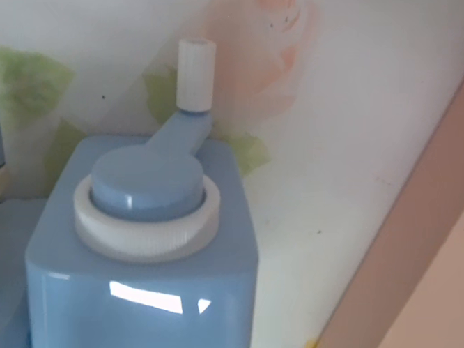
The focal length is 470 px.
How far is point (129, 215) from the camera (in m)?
0.11
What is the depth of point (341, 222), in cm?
18.7
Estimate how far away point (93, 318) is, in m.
0.10
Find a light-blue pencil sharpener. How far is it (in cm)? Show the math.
Position in the image: (141, 246)
Opposite edges: (26, 269), (257, 251)
Apparent size = sqrt((257 - 26)^2 + (269 - 251)^2) = 232 px
True size: about 5.2 cm
Depth = focal length * true size / apparent size = 470 * 5.2 / 232 = 10.5 cm
